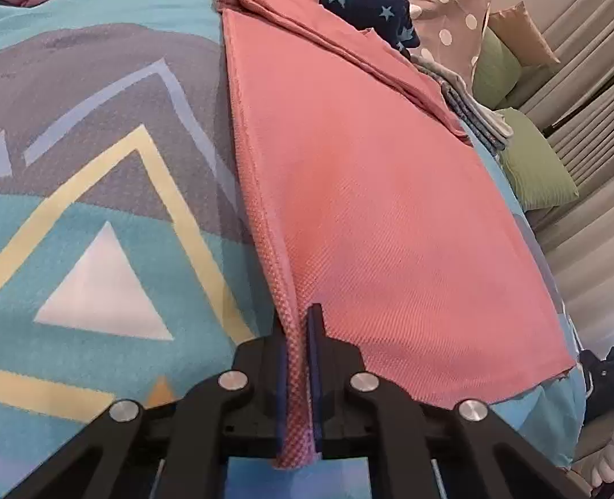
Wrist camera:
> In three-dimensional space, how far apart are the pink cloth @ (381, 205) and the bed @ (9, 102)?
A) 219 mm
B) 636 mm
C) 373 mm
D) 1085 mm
A
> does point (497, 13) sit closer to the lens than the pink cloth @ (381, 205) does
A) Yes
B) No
B
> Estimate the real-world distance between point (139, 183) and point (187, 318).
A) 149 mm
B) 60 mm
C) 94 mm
B
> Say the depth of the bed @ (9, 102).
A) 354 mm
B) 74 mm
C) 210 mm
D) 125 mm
D
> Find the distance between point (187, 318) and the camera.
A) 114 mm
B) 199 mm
A
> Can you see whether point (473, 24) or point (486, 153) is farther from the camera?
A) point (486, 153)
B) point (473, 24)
B
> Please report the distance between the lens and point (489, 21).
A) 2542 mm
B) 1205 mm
B
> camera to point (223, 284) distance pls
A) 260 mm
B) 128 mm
B
